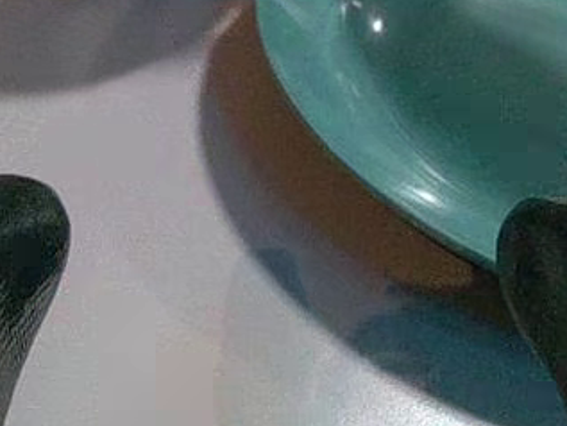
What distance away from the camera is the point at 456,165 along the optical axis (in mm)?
218

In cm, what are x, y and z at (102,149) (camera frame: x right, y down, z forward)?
(-5.4, -1.9, 21.6)

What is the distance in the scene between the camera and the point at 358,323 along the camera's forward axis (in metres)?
0.185

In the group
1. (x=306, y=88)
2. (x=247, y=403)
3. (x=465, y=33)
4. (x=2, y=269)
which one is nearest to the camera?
(x=2, y=269)

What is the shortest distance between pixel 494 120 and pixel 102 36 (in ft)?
0.442

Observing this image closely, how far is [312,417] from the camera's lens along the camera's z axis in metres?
0.169

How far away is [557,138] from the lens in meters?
0.231

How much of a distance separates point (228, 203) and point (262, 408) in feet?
0.196

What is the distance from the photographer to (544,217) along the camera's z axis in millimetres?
94

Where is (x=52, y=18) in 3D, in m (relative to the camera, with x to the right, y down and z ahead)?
(-0.084, -0.071, 0.256)

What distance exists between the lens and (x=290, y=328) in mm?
182

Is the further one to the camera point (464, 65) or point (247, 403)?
point (464, 65)

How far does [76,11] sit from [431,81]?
0.426 feet

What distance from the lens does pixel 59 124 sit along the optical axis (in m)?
0.222

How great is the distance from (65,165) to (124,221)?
2.9 cm

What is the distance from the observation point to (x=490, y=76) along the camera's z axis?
247mm

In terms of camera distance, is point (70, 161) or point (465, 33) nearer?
point (70, 161)

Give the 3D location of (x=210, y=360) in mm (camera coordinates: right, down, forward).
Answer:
(-18, 35, 175)

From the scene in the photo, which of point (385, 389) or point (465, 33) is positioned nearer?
point (385, 389)

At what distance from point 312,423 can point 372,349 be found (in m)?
0.024

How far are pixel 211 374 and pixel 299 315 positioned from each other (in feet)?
0.088

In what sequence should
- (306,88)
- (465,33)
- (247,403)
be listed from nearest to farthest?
1. (247,403)
2. (306,88)
3. (465,33)

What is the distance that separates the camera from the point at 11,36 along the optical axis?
249mm
